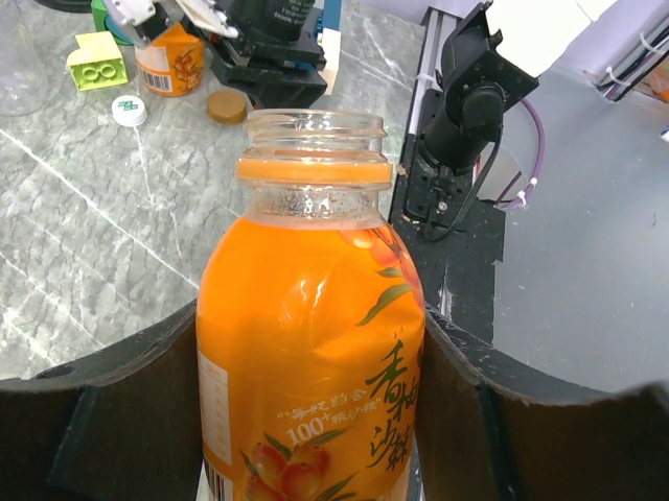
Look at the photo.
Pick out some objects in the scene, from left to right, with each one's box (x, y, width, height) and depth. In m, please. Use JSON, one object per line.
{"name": "yellow-green toy block", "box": [67, 31, 62, 60], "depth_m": 0.391}
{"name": "white bottle cap", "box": [112, 95, 35, 32], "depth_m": 0.388}

